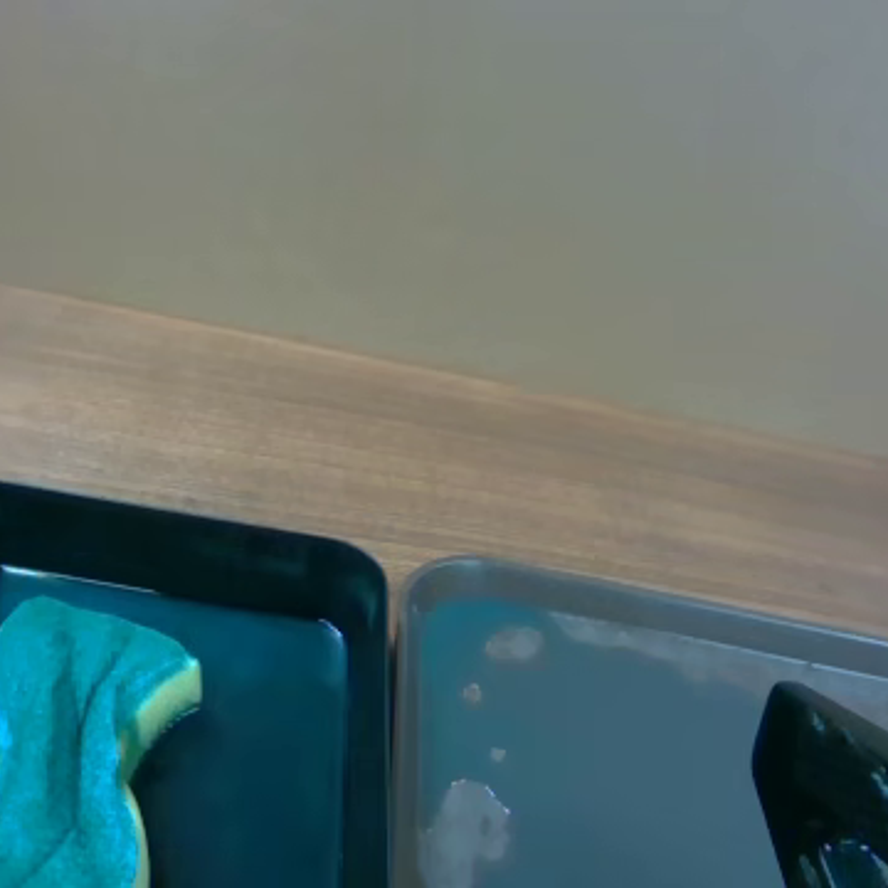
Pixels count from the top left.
**Question:** How should I move, left or right, to get my gripper in line with the sponge? Reply in plain English.
**Answer:** From the hand's current position, the sponge is to the left.

